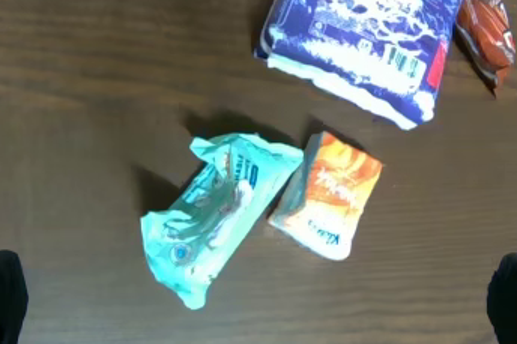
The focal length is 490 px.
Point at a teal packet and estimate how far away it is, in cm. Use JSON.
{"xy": [193, 233], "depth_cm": 29.6}
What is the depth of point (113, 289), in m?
0.311
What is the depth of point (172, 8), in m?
0.372
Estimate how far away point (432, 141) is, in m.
0.388
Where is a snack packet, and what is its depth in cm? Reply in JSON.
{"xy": [326, 196], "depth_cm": 32.3}
